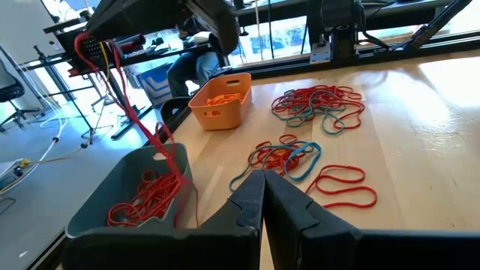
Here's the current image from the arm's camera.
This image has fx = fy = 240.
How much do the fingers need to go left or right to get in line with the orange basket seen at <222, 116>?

My estimate is 4.8 centimeters to the left.

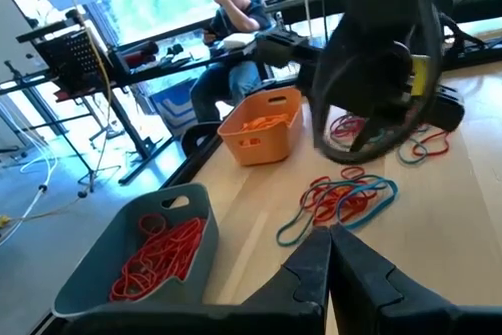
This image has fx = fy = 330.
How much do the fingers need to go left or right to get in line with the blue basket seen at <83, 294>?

My estimate is 19.6 centimeters to the left.

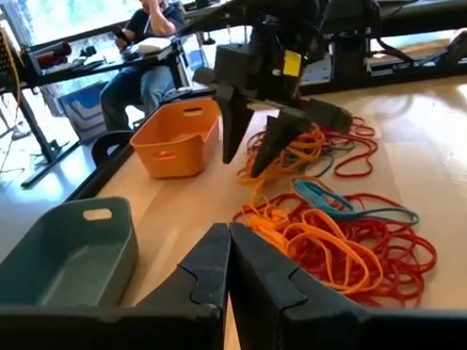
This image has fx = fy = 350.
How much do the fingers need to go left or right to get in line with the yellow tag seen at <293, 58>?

My estimate is 7.9 centimeters to the right.

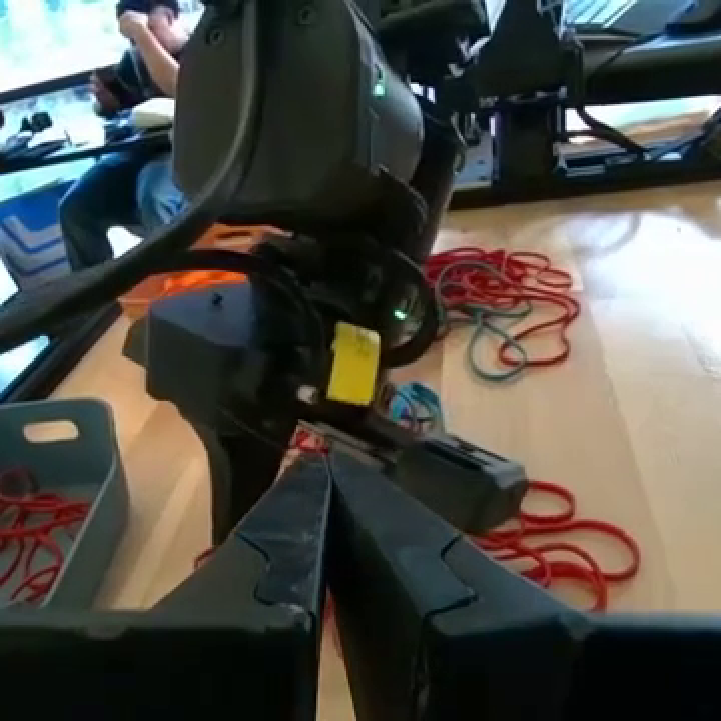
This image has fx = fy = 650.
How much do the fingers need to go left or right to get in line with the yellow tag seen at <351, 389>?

My estimate is 1.7 centimeters to the right.

